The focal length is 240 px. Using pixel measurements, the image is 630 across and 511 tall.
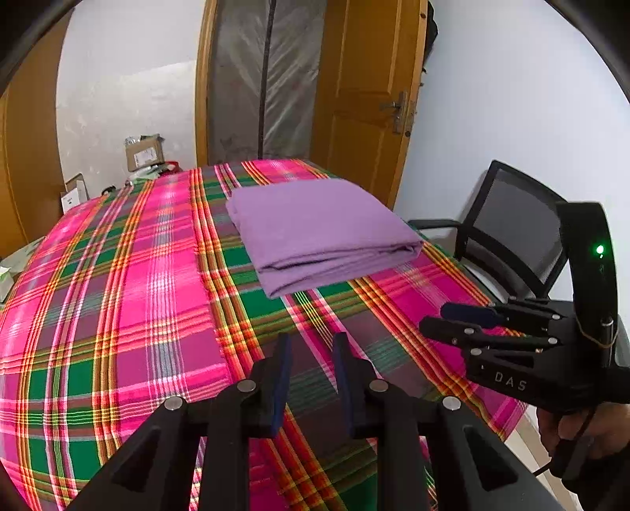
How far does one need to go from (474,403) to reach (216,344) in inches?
9.06

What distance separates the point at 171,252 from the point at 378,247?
260mm

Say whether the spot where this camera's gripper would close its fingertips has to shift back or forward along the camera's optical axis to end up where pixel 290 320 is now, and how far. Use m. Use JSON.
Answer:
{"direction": "forward", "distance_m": 0.086}

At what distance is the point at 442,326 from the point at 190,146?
1497mm

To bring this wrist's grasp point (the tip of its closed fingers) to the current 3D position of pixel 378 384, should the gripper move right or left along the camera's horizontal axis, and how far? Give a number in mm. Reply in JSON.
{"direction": "right", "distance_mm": 23}

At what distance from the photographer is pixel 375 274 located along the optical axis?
0.919ft

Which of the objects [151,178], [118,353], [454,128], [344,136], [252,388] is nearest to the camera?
[252,388]

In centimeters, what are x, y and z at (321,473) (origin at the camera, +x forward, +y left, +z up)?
(11.7, -0.6, -12.6)

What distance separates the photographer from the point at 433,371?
18.3cm

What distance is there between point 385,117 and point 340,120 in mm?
456

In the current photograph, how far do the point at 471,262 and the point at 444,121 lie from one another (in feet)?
2.12

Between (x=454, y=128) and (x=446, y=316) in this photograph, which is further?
(x=454, y=128)

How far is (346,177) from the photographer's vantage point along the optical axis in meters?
1.28

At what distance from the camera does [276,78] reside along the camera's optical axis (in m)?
1.26

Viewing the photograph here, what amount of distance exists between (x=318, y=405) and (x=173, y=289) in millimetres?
185

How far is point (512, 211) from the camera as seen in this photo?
61.3 centimetres

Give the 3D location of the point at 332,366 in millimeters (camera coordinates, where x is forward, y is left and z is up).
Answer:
(183, -15, -72)

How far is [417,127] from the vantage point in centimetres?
95.5

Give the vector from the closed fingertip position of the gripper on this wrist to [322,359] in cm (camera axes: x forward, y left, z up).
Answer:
(5.7, -0.8, -3.3)

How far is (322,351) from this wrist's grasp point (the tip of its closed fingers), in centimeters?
7.0

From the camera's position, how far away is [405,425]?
56 mm

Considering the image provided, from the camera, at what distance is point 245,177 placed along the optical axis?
51.6cm

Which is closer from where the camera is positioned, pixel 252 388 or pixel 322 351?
pixel 252 388

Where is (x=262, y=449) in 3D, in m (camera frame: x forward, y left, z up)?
(0.125, 0.033, -0.113)

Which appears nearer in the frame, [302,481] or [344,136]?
[302,481]

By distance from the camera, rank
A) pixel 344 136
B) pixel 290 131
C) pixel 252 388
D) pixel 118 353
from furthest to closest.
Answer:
pixel 290 131 → pixel 344 136 → pixel 118 353 → pixel 252 388

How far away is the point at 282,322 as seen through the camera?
8.41 inches
